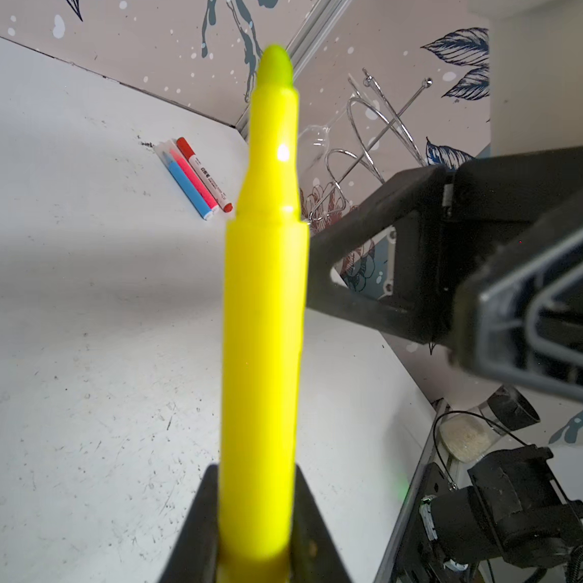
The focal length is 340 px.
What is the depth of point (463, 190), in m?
0.130
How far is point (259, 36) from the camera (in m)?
0.709
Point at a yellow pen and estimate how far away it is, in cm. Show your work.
Position in the image: (268, 235)
Opposite edges: (224, 319), (303, 322)
Size in pixels = √((303 − 224)² + (322 − 319)²) = 79 px
Real size ≈ 1.4 cm
Distance from the camera = focal length × real size ÷ size in pixels = 340 × 1.4 ÷ 79 = 6.0 cm
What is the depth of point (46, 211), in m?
0.325
